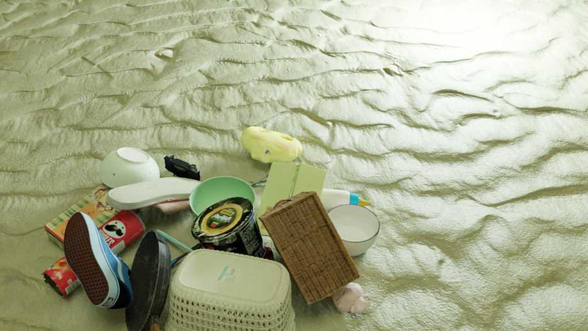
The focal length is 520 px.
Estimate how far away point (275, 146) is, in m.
1.340
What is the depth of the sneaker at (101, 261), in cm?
106.0
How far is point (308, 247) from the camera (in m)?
0.960
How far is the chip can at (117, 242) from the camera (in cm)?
113.7
